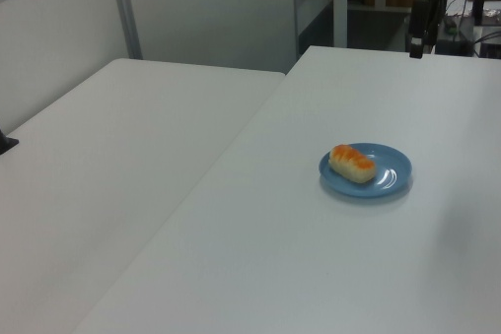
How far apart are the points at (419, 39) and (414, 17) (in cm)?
4.3
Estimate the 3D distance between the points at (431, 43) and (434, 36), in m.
0.01
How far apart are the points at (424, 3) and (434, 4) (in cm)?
5.0
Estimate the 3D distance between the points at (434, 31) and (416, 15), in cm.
12.6
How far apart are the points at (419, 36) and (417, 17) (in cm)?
3.6
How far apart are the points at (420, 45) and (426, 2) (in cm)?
7.7
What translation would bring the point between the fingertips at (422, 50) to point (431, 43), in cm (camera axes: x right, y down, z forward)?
2.4, -2.1, 3.1
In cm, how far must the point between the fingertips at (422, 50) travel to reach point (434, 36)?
4.7
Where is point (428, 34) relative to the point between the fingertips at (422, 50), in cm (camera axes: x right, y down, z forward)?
1.7, -3.6, 2.6
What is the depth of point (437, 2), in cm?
101.2
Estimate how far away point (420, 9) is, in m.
0.98
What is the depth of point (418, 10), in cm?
98.4
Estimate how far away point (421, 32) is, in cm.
99.3
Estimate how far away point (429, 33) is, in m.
1.10
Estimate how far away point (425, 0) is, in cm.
97.6
